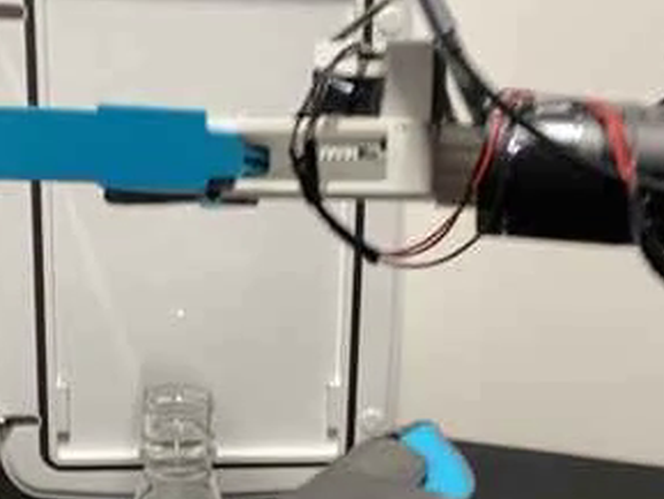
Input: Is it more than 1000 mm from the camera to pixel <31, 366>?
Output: No
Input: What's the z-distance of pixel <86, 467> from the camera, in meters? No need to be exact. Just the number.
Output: 0.66
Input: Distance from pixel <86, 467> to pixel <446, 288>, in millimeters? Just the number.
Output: 320
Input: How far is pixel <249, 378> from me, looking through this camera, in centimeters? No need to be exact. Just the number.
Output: 68
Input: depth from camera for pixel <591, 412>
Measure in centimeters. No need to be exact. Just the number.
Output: 81
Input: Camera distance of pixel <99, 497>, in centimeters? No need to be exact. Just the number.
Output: 66
